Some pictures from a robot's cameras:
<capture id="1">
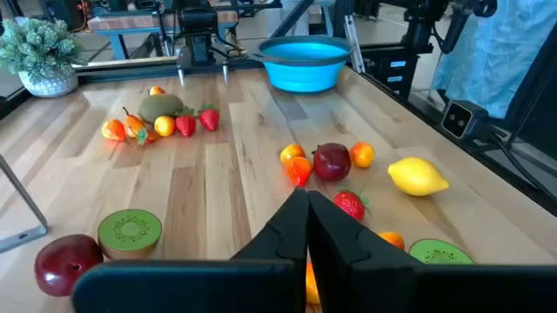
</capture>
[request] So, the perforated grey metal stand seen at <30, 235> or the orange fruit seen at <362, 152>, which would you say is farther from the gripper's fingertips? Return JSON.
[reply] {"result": "perforated grey metal stand"}
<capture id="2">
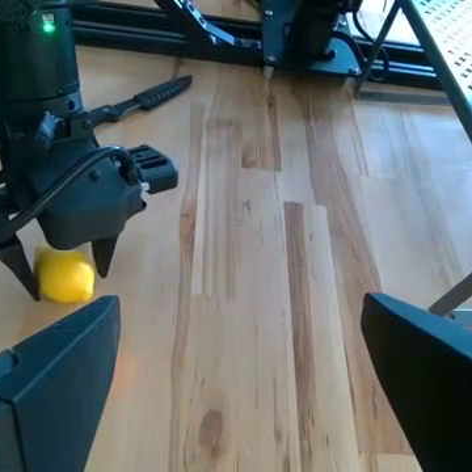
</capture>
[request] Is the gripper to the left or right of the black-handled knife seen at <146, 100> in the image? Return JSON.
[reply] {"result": "right"}
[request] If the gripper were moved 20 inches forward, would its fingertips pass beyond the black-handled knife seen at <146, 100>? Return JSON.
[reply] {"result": true}
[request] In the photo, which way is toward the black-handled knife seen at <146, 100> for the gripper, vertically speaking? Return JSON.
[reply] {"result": "up"}
